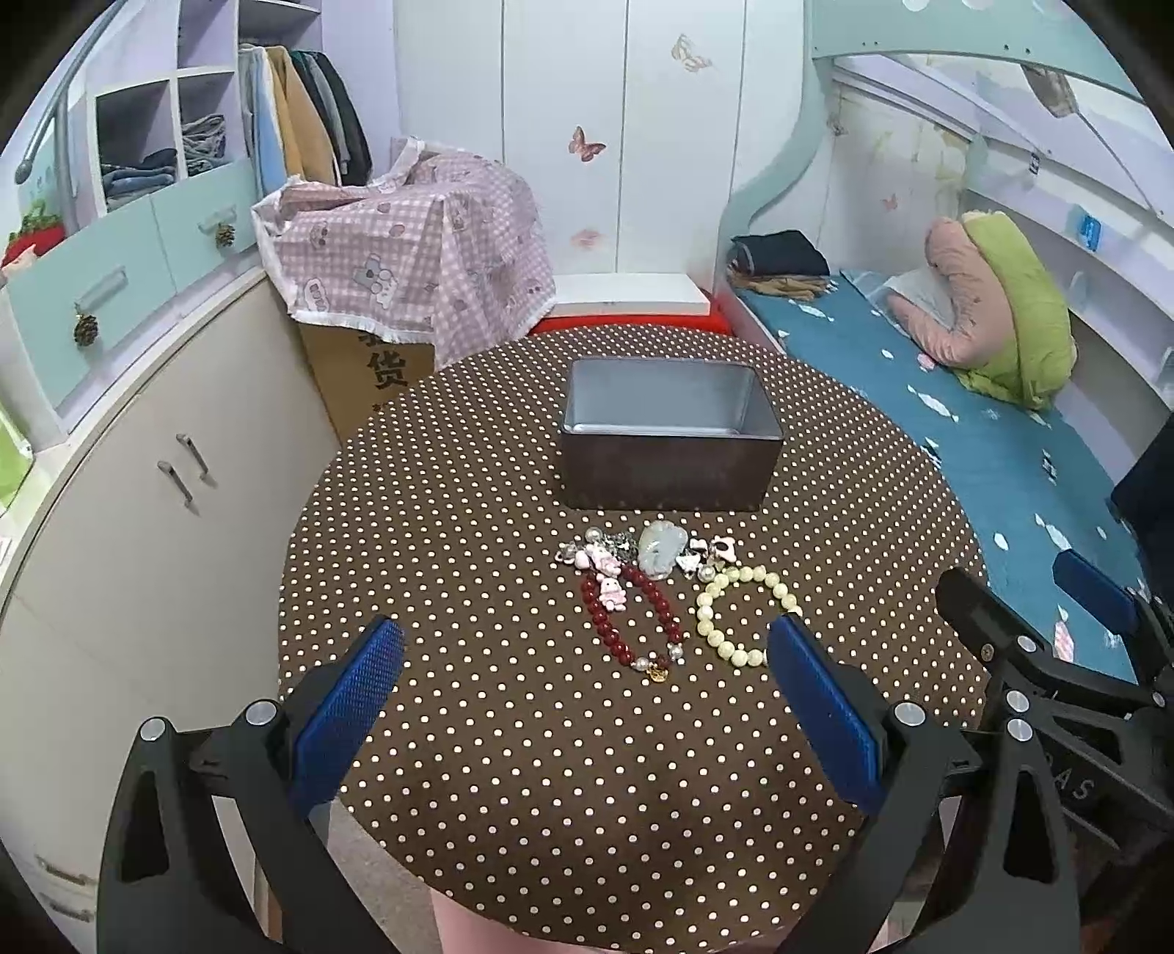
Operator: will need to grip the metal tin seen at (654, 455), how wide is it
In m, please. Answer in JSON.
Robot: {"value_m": 0.141}
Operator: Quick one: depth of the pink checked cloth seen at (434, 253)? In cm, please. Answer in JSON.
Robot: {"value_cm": 78.1}
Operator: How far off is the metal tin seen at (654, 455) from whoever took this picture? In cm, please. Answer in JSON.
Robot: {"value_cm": 28.4}
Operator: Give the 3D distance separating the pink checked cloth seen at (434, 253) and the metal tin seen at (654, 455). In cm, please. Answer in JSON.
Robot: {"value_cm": 75.9}
